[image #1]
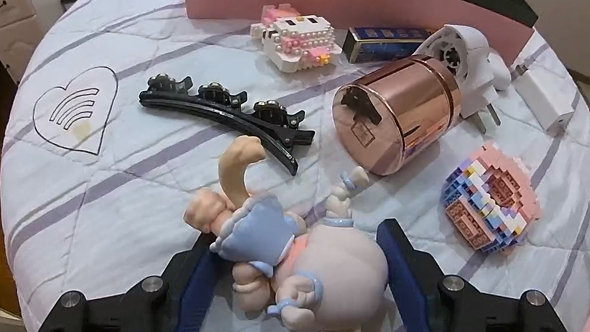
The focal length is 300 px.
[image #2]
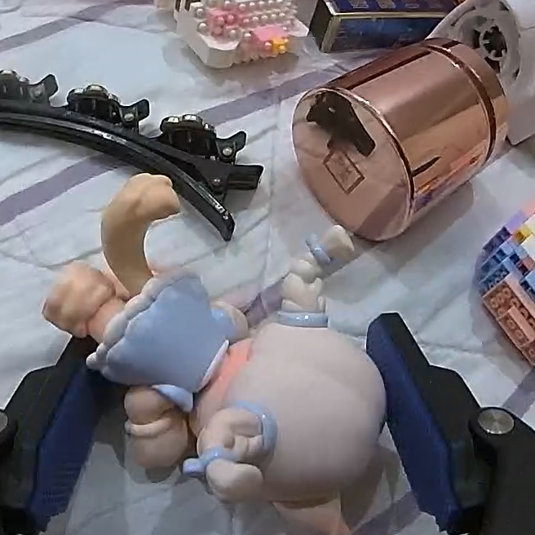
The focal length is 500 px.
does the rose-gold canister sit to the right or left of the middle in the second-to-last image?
Right
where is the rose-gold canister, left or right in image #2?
Right
